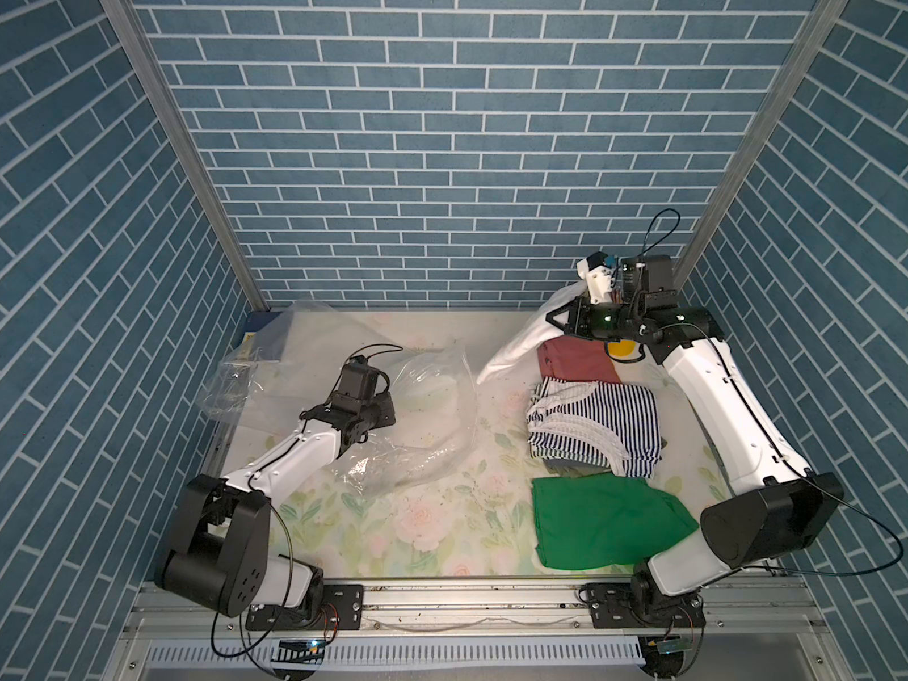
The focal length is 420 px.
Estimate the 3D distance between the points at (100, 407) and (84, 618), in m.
0.323
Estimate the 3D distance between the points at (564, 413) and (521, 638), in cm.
43.6
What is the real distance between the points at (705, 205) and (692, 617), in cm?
89.0
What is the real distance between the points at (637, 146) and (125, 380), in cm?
110.2
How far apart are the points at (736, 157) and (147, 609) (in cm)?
149.1
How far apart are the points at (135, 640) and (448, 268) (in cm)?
100.1
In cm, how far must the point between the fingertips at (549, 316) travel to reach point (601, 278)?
12.0
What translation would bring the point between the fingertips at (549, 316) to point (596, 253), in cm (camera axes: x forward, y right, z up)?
-7.7, 6.0, 9.9
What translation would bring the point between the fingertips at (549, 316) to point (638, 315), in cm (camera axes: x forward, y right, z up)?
-20.1, 7.3, -1.4
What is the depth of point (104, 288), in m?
0.685
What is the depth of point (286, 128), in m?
0.868
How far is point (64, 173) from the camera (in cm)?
61.2
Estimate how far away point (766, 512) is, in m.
0.413
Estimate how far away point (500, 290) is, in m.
1.220
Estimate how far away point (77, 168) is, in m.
0.631
